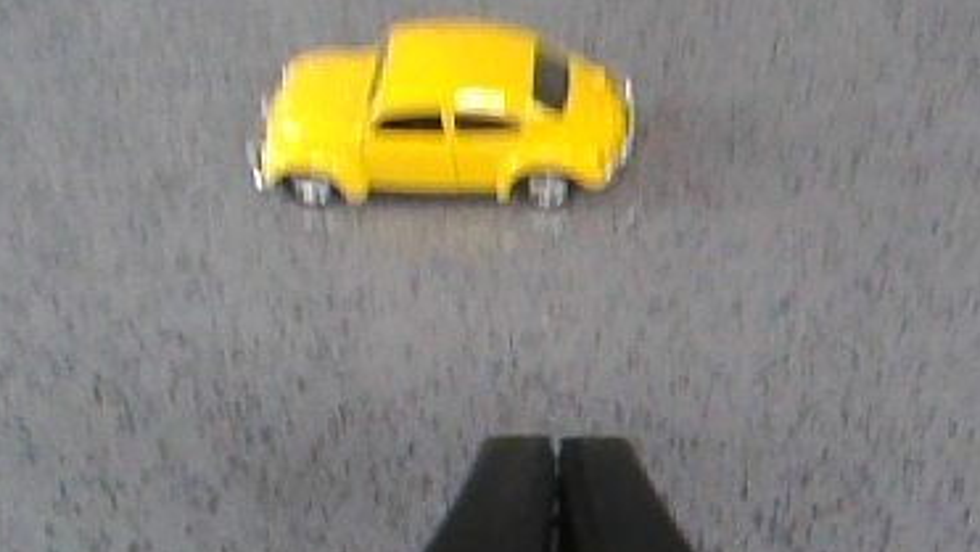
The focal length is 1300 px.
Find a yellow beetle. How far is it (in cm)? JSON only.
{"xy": [466, 104], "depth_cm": 35.4}
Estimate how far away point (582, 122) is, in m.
0.36
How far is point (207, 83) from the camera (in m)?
0.42
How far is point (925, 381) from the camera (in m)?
0.33
